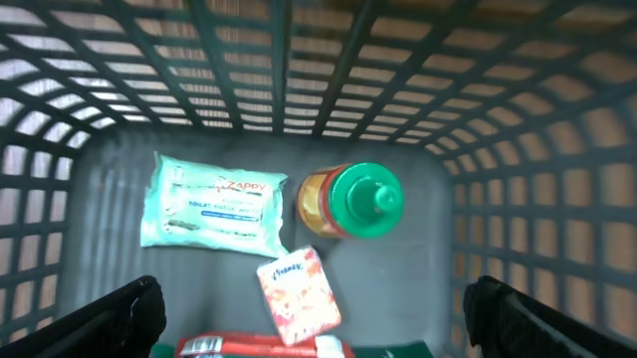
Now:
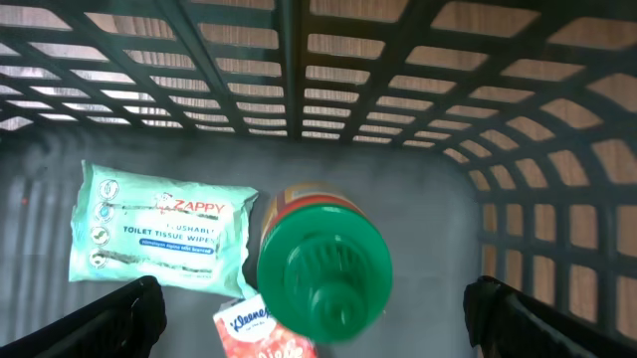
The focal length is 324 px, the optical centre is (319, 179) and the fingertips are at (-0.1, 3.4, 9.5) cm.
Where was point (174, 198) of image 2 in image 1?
[227, 180]
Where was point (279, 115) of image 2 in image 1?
[311, 118]
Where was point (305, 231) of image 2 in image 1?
[356, 175]
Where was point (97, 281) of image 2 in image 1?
[163, 246]
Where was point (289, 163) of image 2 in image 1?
[309, 155]
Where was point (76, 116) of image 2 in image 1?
[151, 118]
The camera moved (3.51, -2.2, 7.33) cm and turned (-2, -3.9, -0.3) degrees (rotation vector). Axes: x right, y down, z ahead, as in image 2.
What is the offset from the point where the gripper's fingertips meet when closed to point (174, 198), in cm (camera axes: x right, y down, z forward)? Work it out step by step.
Same point in image 1: (227, 180)
Lens distortion: small
With the camera's turn undone = (227, 180) rotated by (2, 3.9, 0.3) degrees = (250, 168)
Disparity in x = 250 - 174 = 76 px
Pixels from centre = 250 - 319 = -69 px
Depth = (focal length * move right - pixels from centre * move ahead) / disparity = (324 * 3.51 - (-69) * 7.33) / 76 = (1137.24 - (-505.77)) / 76 = 1643.01 / 76 = 21.6 cm
Right of the camera = (x - centre x) * depth / focal length = (174 - 319) * 21.6 / 324 = -9.7 cm
Down from the camera = (y - centre y) * depth / focal length = (198 - 179) * 21.6 / 324 = 1.3 cm
From the fingertips = (right, down, depth) - fingertips = (-9.7, 1.3, 21.6) - (-0.1, 3.4, 9.5) = (-9.6, -2.1, 12.1) cm
If I closed now, would that point be between the fingertips? no
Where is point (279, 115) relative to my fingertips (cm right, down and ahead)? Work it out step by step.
Same point in image 1: (311, 118)
Lens distortion: small
With the camera's turn undone = (311, 118) rotated by (2, 3.9, 0.3) degrees = (333, 106)
Disparity in x = 333 - 279 = 54 px
Pixels from centre = 333 - 319 = 14 px
Depth = (focal length * move right - pixels from centre * move ahead) / disparity = (324 * 3.51 - 14 * 7.33) / 54 = (1137.24 - 102.62) / 54 = 1034.62 / 54 = 19.2 cm
Right of the camera = (x - centre x) * depth / focal length = (279 - 319) * 19.2 / 324 = -2.4 cm
Down from the camera = (y - centre y) * depth / focal length = (115 - 179) * 19.2 / 324 = -3.8 cm
From the fingertips = (right, down, depth) - fingertips = (-2.4, -3.8, 19.2) - (-0.1, 3.4, 9.5) = (-2.3, -7.2, 9.7) cm
If I closed now, would that point be between the fingertips? no
